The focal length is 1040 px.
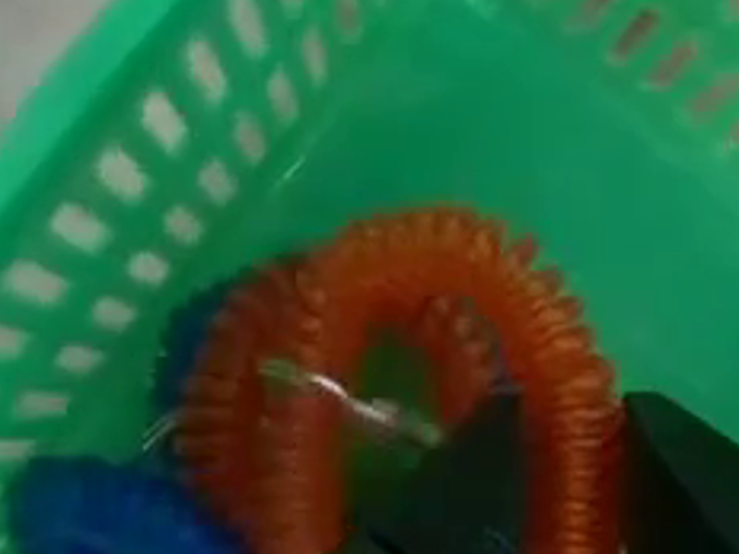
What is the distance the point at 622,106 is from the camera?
0.154 m

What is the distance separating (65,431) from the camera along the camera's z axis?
0.145 m

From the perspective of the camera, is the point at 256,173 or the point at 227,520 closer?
the point at 227,520

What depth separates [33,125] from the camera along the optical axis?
0.096 metres

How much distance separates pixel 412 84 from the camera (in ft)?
0.507

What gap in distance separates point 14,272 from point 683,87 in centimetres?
9.2

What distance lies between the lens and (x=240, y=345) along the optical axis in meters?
0.123

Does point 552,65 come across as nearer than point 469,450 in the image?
No

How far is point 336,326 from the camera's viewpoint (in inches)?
4.71

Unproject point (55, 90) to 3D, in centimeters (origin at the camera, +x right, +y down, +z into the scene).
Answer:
(-2.7, -1.6, 9.6)

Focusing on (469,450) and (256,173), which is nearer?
(469,450)

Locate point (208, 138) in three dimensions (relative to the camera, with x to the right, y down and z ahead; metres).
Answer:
(-0.019, -0.017, 0.128)

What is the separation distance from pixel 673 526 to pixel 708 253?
0.082 metres

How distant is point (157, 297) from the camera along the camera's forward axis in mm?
147

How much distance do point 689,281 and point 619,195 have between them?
0.056 ft

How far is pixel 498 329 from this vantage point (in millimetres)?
116

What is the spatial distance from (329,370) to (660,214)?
0.209ft

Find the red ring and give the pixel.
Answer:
(441, 393)
